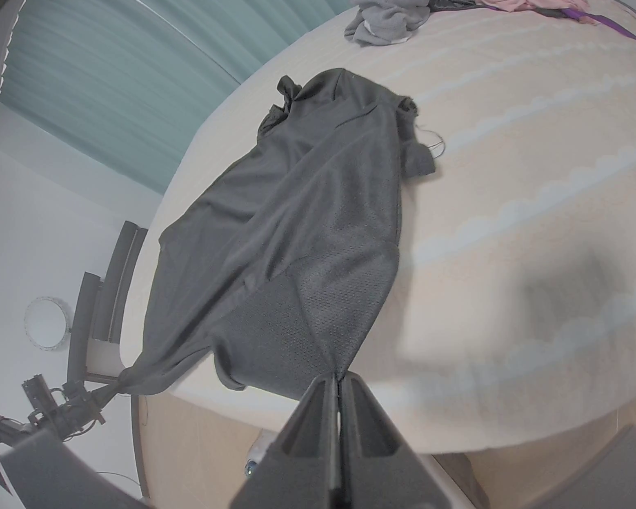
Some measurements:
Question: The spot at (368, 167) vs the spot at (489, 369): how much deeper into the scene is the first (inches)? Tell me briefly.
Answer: Something like 2.4 in.

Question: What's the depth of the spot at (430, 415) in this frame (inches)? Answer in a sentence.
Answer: I'd say 3.4 in.

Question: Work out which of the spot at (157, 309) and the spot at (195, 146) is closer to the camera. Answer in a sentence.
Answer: The spot at (157, 309) is in front.

